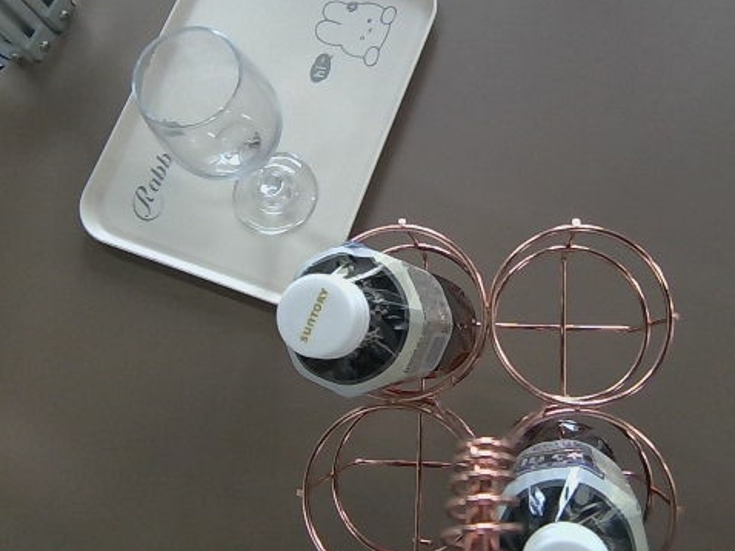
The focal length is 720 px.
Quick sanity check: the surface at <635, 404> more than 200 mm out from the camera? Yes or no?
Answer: yes
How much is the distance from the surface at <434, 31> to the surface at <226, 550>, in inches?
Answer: about 17.7 in
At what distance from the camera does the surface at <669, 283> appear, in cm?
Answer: about 54.1 cm
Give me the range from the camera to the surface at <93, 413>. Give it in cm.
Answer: about 58.1 cm
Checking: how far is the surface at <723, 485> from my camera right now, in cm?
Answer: about 50.6 cm
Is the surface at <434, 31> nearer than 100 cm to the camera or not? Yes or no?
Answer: yes
